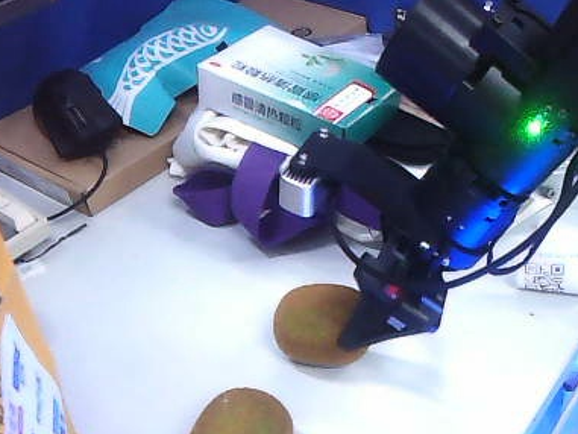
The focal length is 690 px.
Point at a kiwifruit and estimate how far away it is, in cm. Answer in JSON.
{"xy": [313, 313], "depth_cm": 47.2}
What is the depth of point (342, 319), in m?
0.47
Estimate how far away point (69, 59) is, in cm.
74.7
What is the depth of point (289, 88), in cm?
58.4
